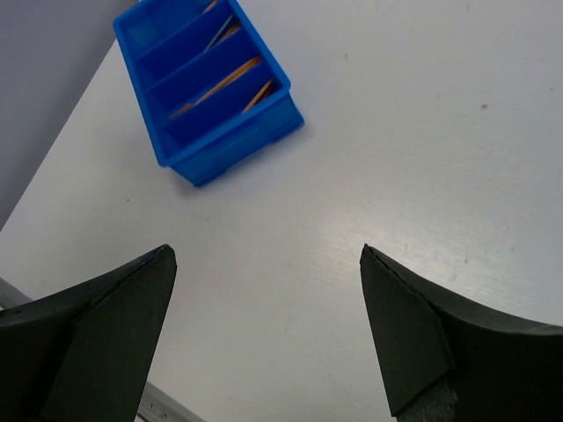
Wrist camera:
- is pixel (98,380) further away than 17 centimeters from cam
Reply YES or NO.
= NO.
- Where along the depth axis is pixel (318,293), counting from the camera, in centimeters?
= 41.3
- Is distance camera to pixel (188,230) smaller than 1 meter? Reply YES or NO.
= YES.
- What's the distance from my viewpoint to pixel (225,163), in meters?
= 0.496
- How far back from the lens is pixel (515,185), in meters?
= 0.383
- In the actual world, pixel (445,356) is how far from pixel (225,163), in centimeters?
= 45.1
